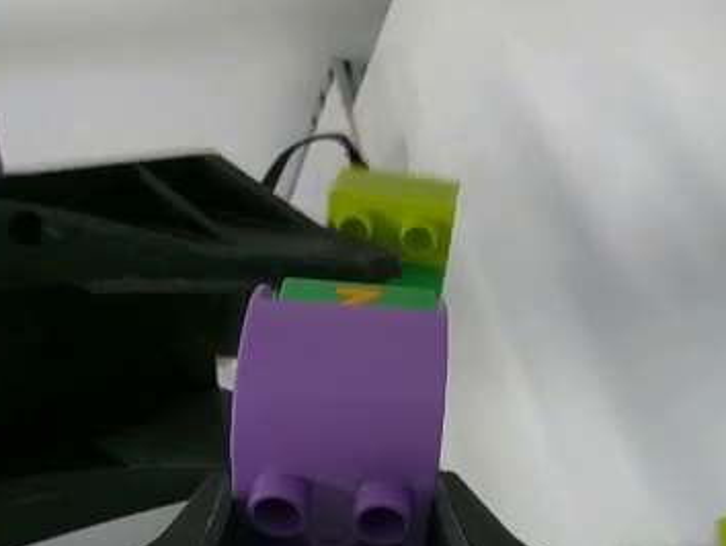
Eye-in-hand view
What is the distance between the camera and the surface at (388, 109)? Roughly is fine. Spell it out.
seven hundred sixteen millimetres
What is the distance between the camera and the surface at (632, 524)? Roughly is fine. Spell it out.
three hundred forty-seven millimetres
What is the distance between the camera and the surface at (46, 193)? Roughly is fine. Spell it out.
two hundred two millimetres
